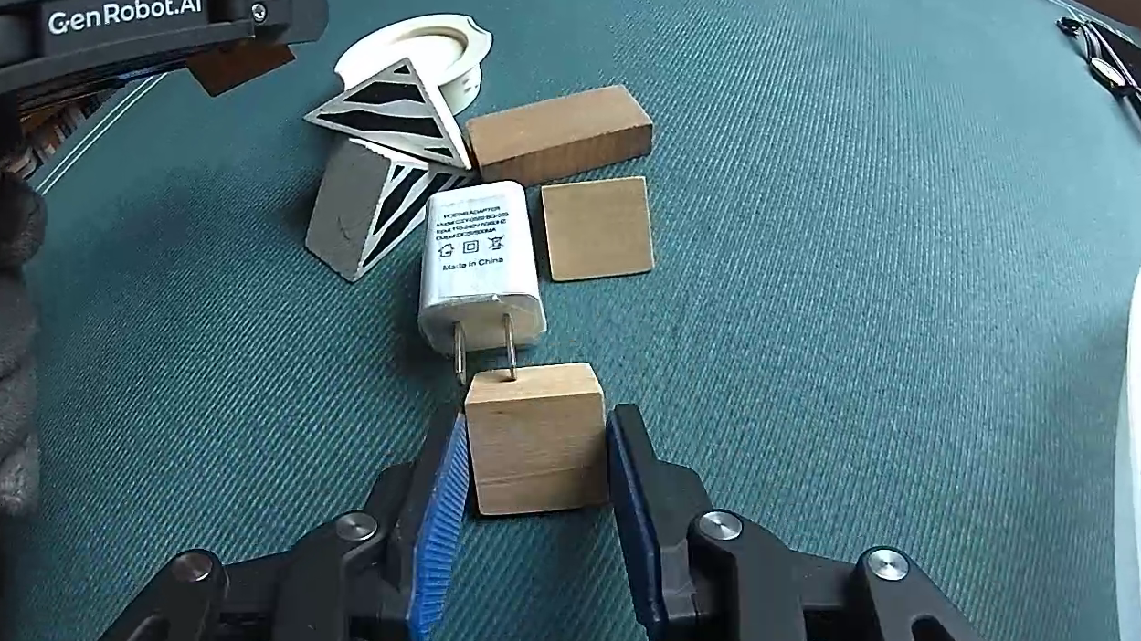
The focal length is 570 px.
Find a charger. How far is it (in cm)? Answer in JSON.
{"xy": [481, 284], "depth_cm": 13.5}
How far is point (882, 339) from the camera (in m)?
0.136
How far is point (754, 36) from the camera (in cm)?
23.8
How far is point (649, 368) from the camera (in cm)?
14.1
